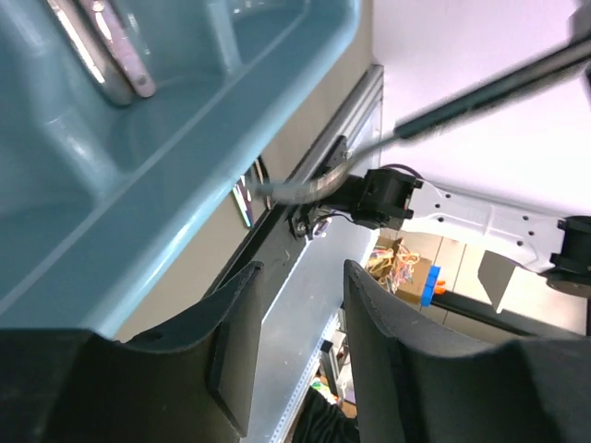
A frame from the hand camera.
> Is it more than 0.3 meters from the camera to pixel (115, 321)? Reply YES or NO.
NO.
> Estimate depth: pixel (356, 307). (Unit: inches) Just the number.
4.2
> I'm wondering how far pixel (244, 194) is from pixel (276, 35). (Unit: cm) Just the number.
17.1
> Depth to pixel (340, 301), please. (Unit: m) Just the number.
0.940
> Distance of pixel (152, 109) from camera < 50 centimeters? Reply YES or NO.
YES.
